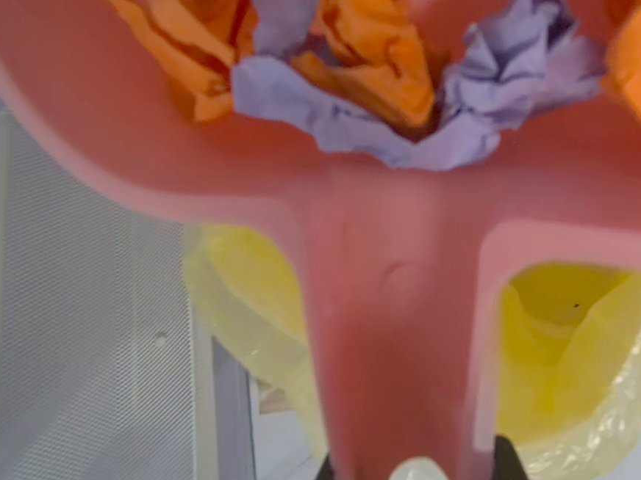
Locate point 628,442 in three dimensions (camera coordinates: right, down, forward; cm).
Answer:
(10.0, 6.2, 15.1)

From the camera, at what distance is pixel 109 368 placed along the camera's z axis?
473 millimetres

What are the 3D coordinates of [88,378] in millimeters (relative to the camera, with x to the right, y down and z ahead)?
(-177, 100, 459)

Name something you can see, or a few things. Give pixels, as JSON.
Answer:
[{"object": "pink dustpan", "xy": [395, 287]}]

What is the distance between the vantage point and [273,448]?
1.820ft

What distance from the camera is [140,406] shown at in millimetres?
492

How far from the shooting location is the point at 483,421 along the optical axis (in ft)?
0.226

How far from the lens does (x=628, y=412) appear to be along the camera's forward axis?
148 millimetres

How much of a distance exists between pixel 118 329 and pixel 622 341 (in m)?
0.426

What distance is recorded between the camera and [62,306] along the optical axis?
1.477ft

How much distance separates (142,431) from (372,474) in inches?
18.05

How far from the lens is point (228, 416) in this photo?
0.589m

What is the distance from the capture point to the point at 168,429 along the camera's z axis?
1.630ft
